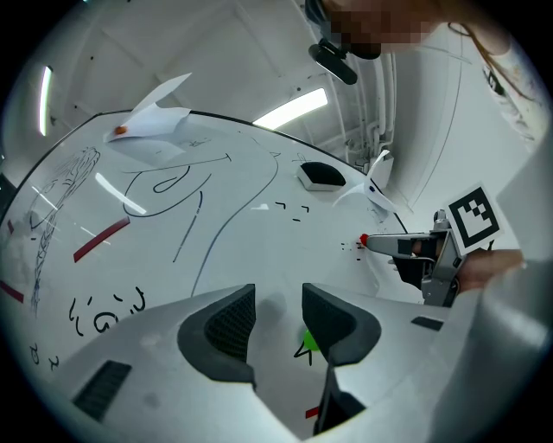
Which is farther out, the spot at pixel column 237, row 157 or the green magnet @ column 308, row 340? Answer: spot at pixel column 237, row 157
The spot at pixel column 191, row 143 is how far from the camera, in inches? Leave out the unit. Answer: 7.6
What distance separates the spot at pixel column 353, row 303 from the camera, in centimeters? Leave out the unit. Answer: 6.7
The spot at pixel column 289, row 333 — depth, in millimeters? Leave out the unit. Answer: 100
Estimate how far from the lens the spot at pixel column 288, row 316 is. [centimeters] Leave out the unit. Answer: 10.9
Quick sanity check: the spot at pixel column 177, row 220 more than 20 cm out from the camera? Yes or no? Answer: No
